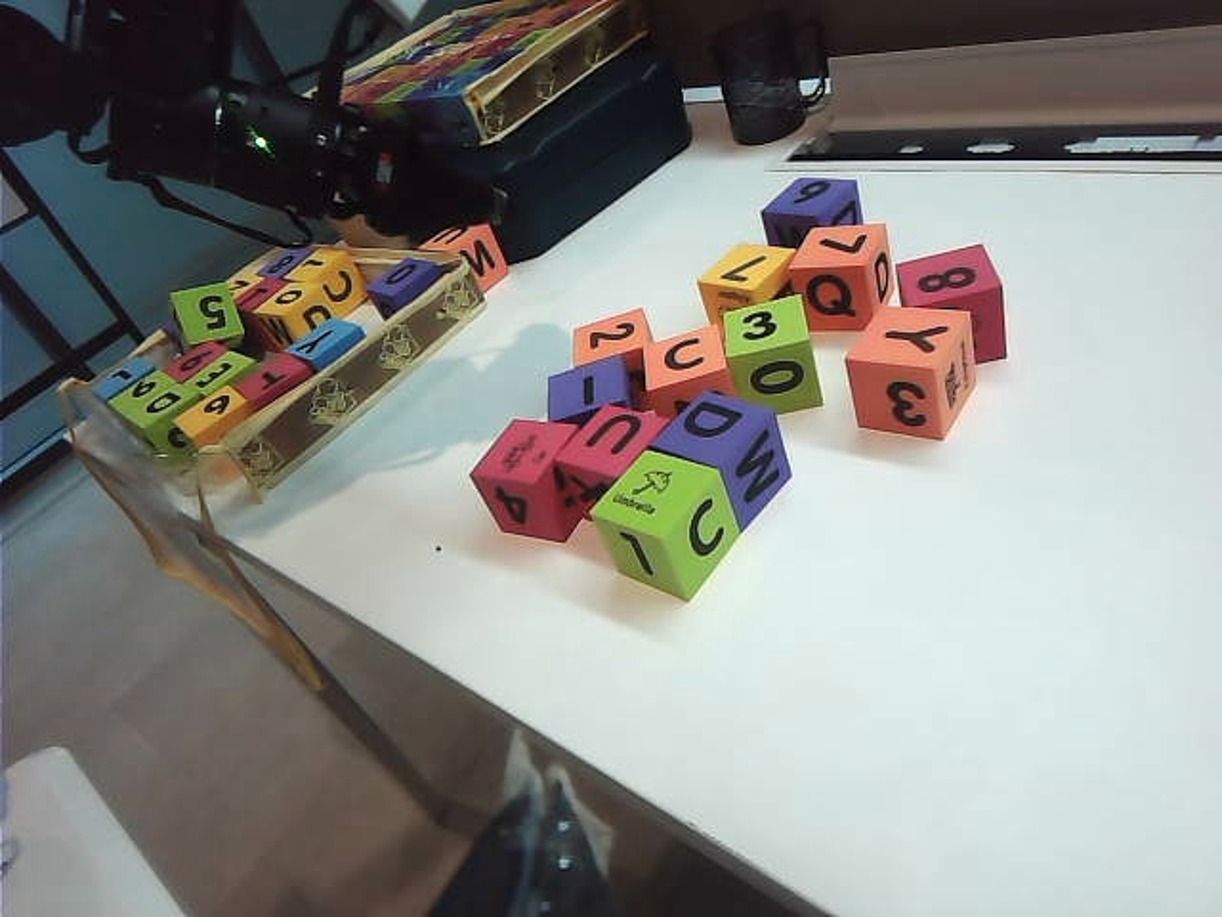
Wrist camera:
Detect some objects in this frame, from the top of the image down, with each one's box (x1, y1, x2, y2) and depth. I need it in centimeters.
1. black mug: [710, 11, 827, 145]; 81.7 cm
2. purple letter block: [762, 178, 863, 248]; 62.5 cm
3. orange letter block: [789, 224, 892, 332]; 55.0 cm
4. red letter block: [897, 245, 1006, 363]; 49.3 cm
5. orange letter block: [697, 245, 794, 325]; 57.9 cm
6. purple letter block: [367, 258, 443, 317]; 75.3 cm
7. green letter block: [170, 283, 244, 348]; 81.1 cm
8. green letter block: [724, 296, 823, 413]; 50.9 cm
9. orange letter block: [846, 308, 976, 439]; 45.5 cm
10. blue letter block: [286, 317, 365, 373]; 71.4 cm
11. orange letter block: [643, 325, 735, 416]; 52.1 cm
12. green letter block: [183, 352, 258, 397]; 74.0 cm
13. purple letter block: [548, 355, 630, 424]; 53.8 cm
14. blue letter block: [92, 357, 157, 401]; 80.2 cm
15. green letter block: [109, 371, 202, 455]; 73.5 cm
16. purple letter block: [651, 392, 790, 529]; 45.4 cm
17. red letter block: [558, 405, 668, 516]; 48.8 cm
18. red letter block: [470, 418, 582, 543]; 48.9 cm
19. green letter block: [592, 449, 739, 600]; 42.5 cm

